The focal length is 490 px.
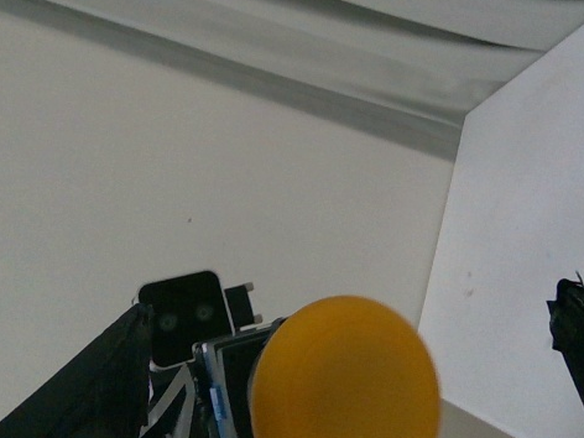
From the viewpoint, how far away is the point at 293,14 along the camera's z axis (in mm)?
656

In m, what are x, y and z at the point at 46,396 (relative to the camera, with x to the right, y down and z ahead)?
(-0.036, 0.026, 0.073)

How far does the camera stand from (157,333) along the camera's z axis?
241 mm

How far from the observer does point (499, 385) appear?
565mm

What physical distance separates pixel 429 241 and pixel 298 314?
0.82 m

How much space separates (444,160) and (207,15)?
0.48 m

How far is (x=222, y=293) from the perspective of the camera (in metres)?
0.26

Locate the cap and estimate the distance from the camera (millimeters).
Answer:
(343, 390), 85 millimeters

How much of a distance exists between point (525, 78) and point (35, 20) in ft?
2.62

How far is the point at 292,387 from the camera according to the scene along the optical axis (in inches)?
3.32

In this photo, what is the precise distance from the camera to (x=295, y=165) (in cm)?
86.1

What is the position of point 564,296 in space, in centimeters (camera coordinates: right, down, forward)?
(5.3, 1.5, 9.6)

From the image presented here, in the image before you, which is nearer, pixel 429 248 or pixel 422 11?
pixel 422 11

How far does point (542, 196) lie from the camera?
57.9cm

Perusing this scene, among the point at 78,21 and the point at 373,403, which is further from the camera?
the point at 78,21

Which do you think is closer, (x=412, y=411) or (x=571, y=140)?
(x=412, y=411)

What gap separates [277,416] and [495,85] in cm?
78.3

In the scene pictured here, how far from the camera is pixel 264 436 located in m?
0.09
